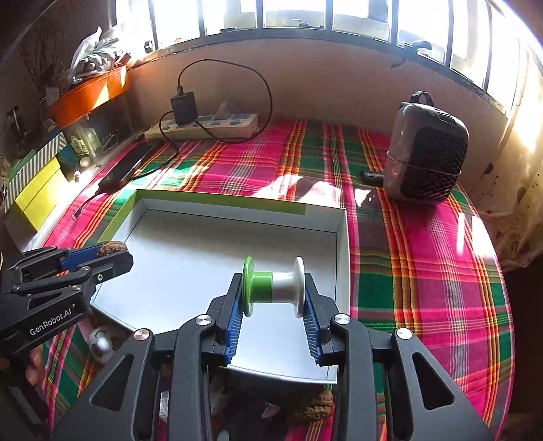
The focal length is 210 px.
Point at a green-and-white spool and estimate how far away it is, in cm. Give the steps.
Pixel: (261, 287)
Edges: (242, 286), (304, 287)
Span in the image = √((304 − 242)² + (287 − 286)²) = 62 px
Real span ≈ 3.0 cm
Distance = focal length × real span / span in the image = 210 × 3.0 / 62 = 10.2 cm
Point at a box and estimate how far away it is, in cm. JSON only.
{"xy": [189, 242], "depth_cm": 20.7}
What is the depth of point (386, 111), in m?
0.35
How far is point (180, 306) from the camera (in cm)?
16.3
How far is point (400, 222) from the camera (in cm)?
22.0
